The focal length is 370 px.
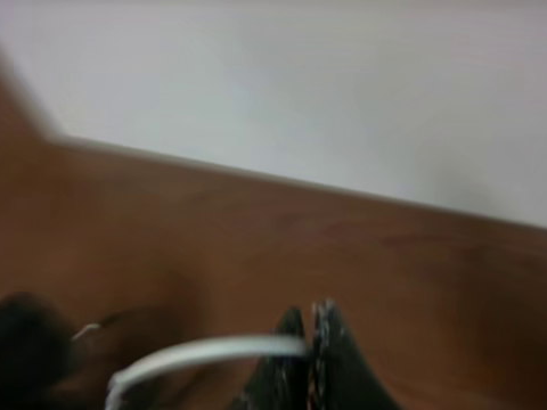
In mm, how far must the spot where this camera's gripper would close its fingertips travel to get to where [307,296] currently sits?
501

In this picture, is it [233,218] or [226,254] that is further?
[233,218]

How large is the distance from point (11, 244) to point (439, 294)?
0.834m

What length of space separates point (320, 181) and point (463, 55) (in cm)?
35.4

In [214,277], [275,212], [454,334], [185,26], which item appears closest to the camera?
[454,334]

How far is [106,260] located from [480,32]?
2.303 feet

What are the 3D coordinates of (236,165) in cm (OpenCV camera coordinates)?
(-7.8, -8.5, 80.8)

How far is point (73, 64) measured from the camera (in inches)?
30.92

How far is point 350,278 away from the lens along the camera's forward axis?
586 millimetres

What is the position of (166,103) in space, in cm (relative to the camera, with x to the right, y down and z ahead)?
(-20.9, -20.2, 74.8)

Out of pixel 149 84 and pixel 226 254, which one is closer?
pixel 226 254

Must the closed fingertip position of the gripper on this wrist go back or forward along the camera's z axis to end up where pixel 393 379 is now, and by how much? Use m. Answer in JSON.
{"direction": "forward", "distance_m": 0.380}

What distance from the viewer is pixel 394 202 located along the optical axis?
0.671 metres

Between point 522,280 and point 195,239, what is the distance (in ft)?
1.812

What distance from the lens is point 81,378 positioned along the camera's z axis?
57.0cm

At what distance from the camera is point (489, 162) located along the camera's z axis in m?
0.522

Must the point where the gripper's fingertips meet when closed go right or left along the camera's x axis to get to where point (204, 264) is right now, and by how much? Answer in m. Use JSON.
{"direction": "left", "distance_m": 0.127}

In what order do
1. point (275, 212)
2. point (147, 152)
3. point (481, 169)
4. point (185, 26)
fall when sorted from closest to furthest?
point (481, 169) → point (185, 26) → point (275, 212) → point (147, 152)

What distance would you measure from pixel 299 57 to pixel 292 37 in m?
0.031

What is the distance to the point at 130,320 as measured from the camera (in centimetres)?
62.0

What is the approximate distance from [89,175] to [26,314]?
2.039 feet

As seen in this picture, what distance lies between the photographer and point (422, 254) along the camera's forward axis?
1.927 feet

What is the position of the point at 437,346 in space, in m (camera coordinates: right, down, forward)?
(0.225, 0.195, 0.490)

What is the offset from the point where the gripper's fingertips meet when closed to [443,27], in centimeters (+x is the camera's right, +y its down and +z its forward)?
(19.2, -24.2, 32.0)

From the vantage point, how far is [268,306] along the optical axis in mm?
584

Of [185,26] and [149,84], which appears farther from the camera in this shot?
[149,84]

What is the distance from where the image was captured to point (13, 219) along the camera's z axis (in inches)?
33.92
